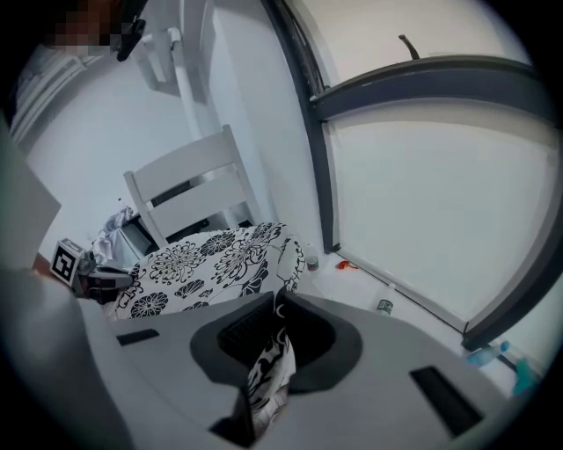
Tell me the distance between the camera and the spot at pixel (269, 114).
Answer: 0.434 m
How far does the camera sit from the spot at pixel (209, 164)?
Answer: 0.357 m
Does the spot at pixel (199, 142) sit beyond the 0.5 m mark from the camera?
Answer: No
